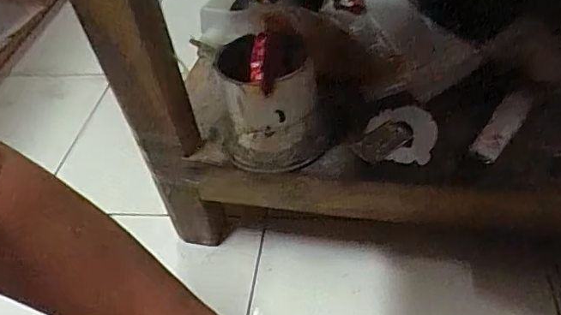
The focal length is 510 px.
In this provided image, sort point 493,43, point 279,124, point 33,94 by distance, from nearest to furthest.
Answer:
point 279,124 → point 493,43 → point 33,94

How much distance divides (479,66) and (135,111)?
34.4cm

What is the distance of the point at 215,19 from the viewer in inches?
23.69

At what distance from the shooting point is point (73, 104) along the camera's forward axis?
94.2 cm

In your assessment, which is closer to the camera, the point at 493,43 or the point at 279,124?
the point at 279,124

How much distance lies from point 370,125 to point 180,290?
0.809ft

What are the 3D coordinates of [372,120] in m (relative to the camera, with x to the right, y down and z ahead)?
(0.091, -0.037, 0.499)

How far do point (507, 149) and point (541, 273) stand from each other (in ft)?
0.393

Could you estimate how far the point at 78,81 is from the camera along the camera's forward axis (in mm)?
906

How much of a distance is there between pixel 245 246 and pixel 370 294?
149 mm

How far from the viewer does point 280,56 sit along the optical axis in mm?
435

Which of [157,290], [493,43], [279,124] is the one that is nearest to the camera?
[157,290]

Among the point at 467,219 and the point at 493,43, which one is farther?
the point at 493,43

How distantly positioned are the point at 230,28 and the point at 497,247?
14.59 inches

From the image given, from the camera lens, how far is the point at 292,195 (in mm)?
481

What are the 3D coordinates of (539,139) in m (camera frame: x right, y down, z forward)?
(0.235, -0.016, 0.451)

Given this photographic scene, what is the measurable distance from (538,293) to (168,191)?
37.1 cm

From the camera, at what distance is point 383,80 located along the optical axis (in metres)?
0.510

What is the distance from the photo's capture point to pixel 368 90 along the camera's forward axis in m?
0.503

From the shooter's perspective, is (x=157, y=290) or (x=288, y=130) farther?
(x=288, y=130)

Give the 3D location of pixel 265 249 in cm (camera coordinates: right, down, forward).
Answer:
(-1.7, 10.3, 56.4)

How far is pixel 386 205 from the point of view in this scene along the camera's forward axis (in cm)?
45.8

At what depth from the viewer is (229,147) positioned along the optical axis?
0.471 metres
